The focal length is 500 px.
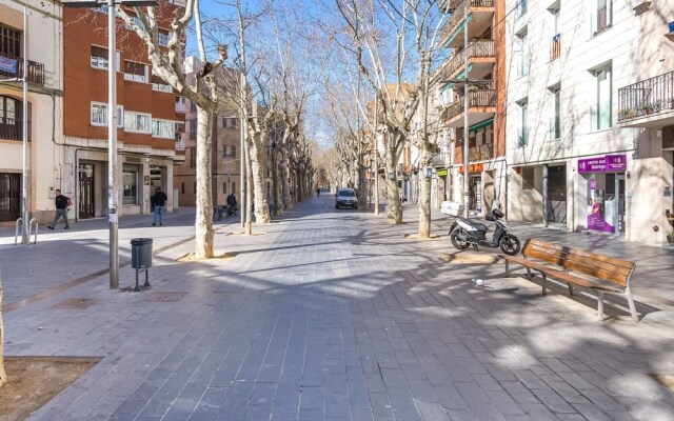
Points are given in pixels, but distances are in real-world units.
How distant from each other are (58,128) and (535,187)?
24469 millimetres

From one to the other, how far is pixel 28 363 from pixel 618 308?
7466 mm

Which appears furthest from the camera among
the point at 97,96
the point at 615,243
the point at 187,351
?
the point at 97,96

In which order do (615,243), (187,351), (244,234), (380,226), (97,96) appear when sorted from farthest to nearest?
(97,96), (380,226), (244,234), (615,243), (187,351)

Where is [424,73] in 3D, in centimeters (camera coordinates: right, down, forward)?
(277, -434, 1562)

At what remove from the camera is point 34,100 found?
928 inches

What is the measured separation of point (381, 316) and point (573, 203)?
1584 centimetres

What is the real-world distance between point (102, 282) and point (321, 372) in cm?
635

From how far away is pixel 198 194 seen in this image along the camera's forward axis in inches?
473

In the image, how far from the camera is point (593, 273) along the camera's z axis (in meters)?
6.93

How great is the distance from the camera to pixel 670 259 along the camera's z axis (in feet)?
40.3

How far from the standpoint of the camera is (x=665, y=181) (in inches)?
580

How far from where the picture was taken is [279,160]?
1513 inches

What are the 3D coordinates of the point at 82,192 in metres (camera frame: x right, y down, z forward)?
(-14.28, -1.03, 27.80)

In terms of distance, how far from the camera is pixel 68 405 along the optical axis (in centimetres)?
389

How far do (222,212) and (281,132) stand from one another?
26.2 feet

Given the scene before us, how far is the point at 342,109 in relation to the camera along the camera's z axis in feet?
115

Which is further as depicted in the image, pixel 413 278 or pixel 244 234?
pixel 244 234

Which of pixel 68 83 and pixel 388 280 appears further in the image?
pixel 68 83

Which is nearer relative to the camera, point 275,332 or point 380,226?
point 275,332

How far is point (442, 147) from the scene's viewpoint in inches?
1609

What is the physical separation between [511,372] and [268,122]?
2092 centimetres

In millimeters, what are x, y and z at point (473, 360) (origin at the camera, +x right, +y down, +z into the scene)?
(1372, 1510, 4980)
